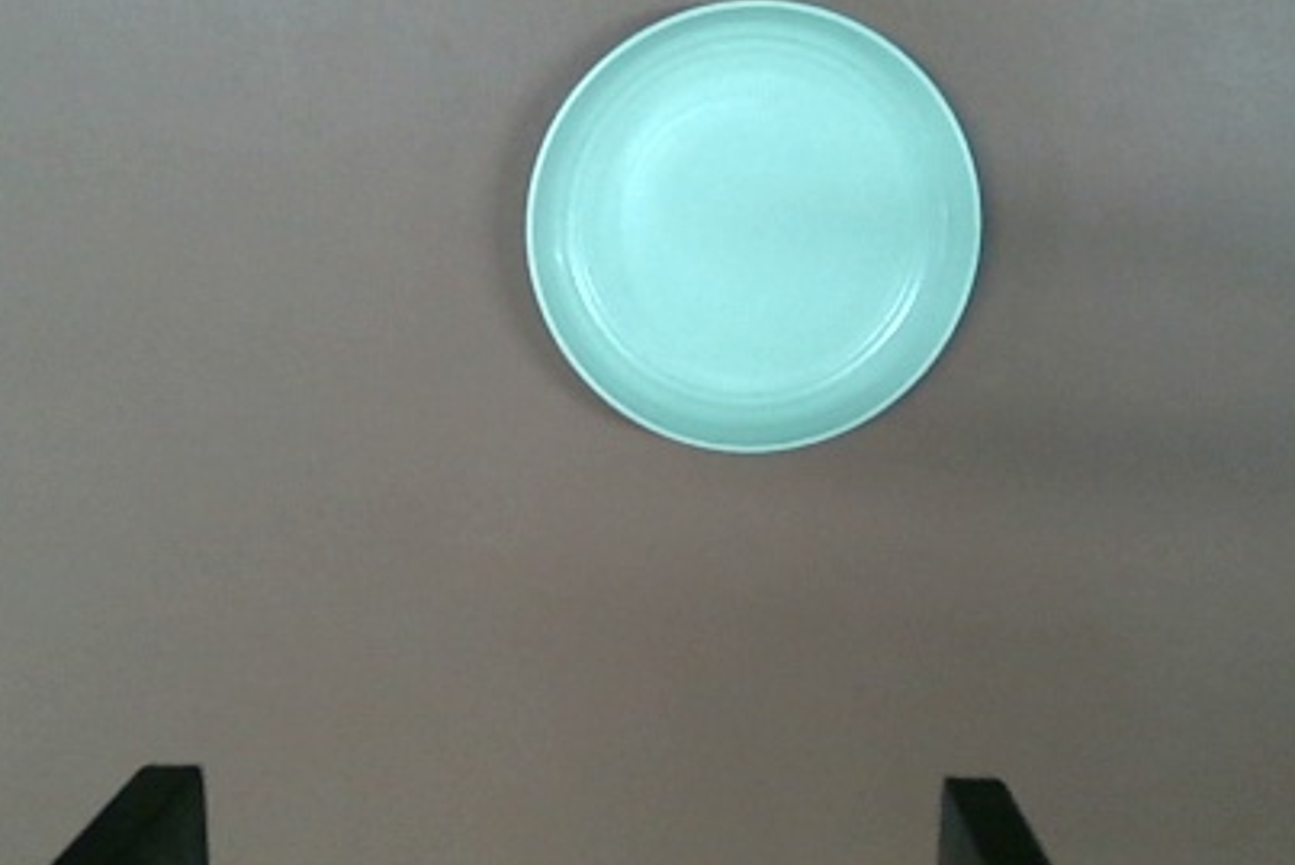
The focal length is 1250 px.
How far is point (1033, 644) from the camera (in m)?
0.624
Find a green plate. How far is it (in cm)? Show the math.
Pixel: (750, 226)
Endpoints: (525, 226), (981, 226)
Span in the image = 981 - 525 = 456 px
Real span ≈ 20.1 cm
Distance = focal length × real span / span in the image = 1250 × 20.1 / 456 = 55.1 cm
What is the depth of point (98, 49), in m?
0.550
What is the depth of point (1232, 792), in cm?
64.5
